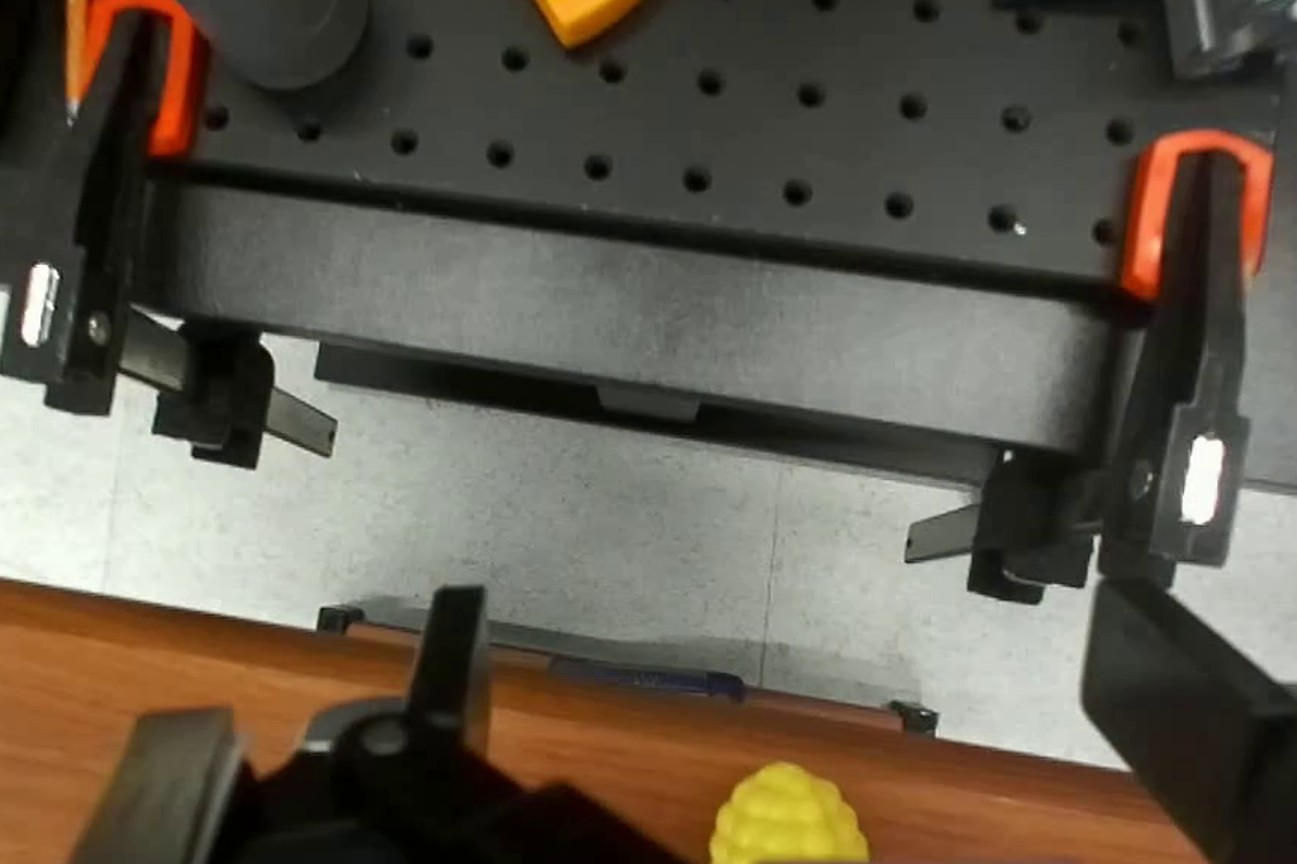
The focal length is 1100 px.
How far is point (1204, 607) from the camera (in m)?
0.997
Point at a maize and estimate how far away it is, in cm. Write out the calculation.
Pixel: (786, 821)
Endpoints: (713, 827), (852, 808)
Span in pixels = √((852 - 713)² + (827 - 808)²) = 140 px
Physical span ≈ 2.8 cm
Distance from the camera = focal length · physical span / span in pixels = 1100 · 2.8 / 140 = 22.0 cm
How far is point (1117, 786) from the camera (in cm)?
24.6
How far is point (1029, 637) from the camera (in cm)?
101.0
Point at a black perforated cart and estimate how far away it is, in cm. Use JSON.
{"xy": [683, 128], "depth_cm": 28.3}
